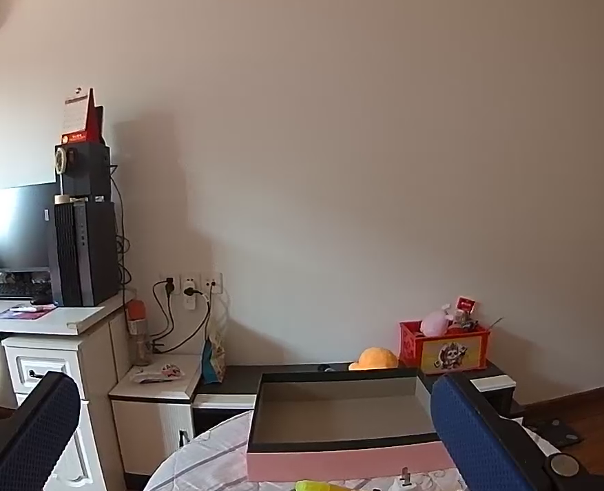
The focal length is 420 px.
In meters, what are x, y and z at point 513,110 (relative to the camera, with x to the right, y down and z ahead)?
(0.999, -0.621, 1.734)

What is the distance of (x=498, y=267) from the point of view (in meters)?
1.77

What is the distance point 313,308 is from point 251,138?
0.74m

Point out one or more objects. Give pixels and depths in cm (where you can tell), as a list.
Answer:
- open pink box (339, 437)
- yellow highlighter (320, 489): 40.0 cm
- striped quilted cloth (194, 487): 45.6 cm

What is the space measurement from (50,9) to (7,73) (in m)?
0.38

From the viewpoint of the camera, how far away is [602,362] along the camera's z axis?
1842mm

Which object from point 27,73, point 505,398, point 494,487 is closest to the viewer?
point 494,487

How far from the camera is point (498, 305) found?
1777 millimetres

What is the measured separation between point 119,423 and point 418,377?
1.12m

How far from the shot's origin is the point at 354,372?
0.72 metres

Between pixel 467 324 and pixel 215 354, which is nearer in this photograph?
pixel 215 354

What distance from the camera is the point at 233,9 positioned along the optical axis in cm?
163.7

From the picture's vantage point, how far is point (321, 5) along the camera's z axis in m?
1.66

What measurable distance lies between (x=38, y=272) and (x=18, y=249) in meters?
0.13

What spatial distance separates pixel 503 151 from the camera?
1741 millimetres

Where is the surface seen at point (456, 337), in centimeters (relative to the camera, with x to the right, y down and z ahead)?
(60.6, 34.9, 155.0)

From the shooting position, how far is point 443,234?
174.2 cm
